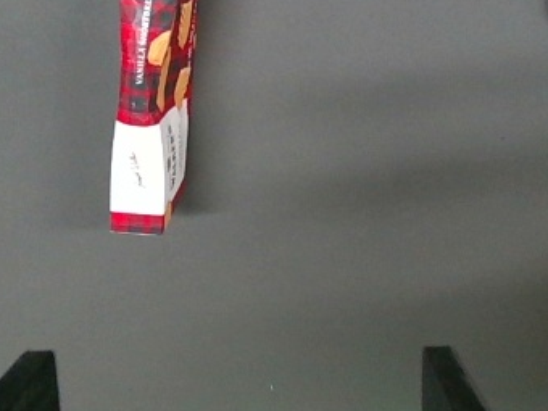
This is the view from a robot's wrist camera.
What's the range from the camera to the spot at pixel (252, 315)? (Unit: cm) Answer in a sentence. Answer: The spot at pixel (252, 315) appears at a camera distance of 62.6 centimeters.
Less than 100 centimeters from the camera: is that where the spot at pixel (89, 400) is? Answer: Yes.
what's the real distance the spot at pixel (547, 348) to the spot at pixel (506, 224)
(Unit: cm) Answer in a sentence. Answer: The segment joining the spot at pixel (547, 348) and the spot at pixel (506, 224) has a length of 15.2 centimeters.
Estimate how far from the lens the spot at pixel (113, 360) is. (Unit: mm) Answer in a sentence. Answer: The z-distance from the camera to the spot at pixel (113, 360) is 645 millimeters.
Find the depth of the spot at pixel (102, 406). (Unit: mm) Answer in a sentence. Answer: The spot at pixel (102, 406) has a depth from the camera of 665 millimeters.
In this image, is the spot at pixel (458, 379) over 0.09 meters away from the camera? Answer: Yes.
